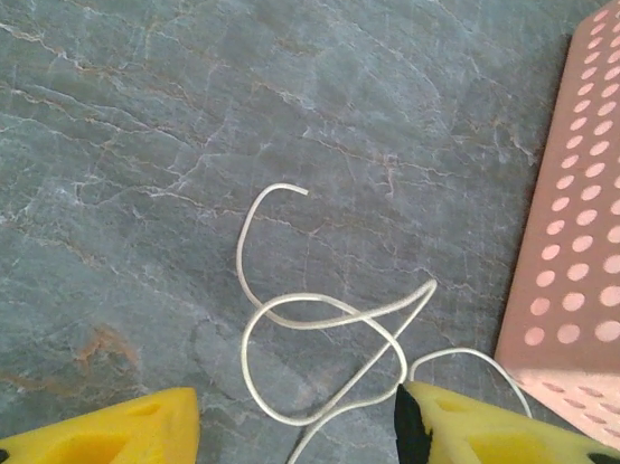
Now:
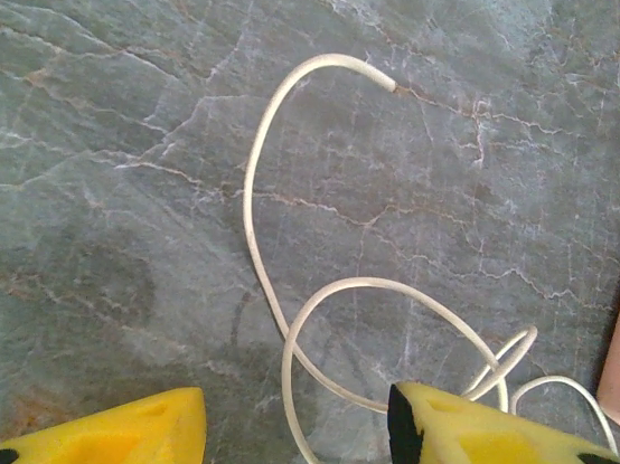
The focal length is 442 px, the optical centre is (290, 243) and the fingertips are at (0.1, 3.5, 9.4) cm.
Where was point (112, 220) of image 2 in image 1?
[149, 227]
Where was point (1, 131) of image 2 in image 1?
[87, 174]
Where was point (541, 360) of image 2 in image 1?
[447, 332]
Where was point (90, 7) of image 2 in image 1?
[136, 105]
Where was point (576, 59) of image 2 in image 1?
[460, 126]
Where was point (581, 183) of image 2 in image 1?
[471, 210]
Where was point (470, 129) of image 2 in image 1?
[382, 172]
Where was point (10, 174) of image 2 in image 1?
[92, 199]
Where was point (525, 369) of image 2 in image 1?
[435, 338]
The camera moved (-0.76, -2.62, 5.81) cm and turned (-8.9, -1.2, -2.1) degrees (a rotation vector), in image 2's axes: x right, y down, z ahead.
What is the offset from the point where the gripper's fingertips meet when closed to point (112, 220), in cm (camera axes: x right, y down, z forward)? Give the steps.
Match in image 1: (149, 227)
Lens distortion: small
Without the rotation = (149, 227) rotated by (8.9, 1.2, 2.1) degrees = (159, 153)
Shift in y = 153 - 220 = -67 px
Pixels from centre = 153 - 243 = -90 px
Depth = (focal length × move down - pixels from centre × move ahead) / shift = (442 × (-2.62) - (-90) × 5.81) / (-67) = (-1158.04 - (-522.9)) / (-67) = -635.14 / (-67) = 9.5 cm
Right of the camera = (x - centre x) × depth / focal length = (112 - 290) × 9.5 / 442 = -3.8 cm
Down from the camera = (y - centre y) × depth / focal length = (220 - 243) × 9.5 / 442 = -0.5 cm
From the fingertips = (right, down, depth) - fingertips = (-3.8, -0.5, 9.5) - (0.1, 3.5, 9.4) = (-3.9, -4.0, 0.1) cm
Would closing now pinch that exact spot? no
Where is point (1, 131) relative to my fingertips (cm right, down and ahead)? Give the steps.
Match in image 1: (87, 174)
Lens distortion: small
Without the rotation = (87, 174) rotated by (8.9, 1.2, 2.1) degrees = (95, 95)
Shift in x = 95 - 1 = 94 px
Pixels from centre = 95 - 290 = -195 px
Depth = (focal length × move right - pixels from centre × move ahead) / shift = (442 × (-0.76) - (-195) × 5.81) / 94 = (-335.92 - (-1132.95)) / 94 = 797.03 / 94 = 8.5 cm
Right of the camera = (x - centre x) × depth / focal length = (1 - 290) × 8.5 / 442 = -5.6 cm
Down from the camera = (y - centre y) × depth / focal length = (131 - 243) × 8.5 / 442 = -2.2 cm
From the fingertips = (right, down, depth) - fingertips = (-5.6, -2.2, 8.5) - (0.1, 3.5, 9.4) = (-5.7, -5.7, -0.9) cm
Would closing now pinch that exact spot? no
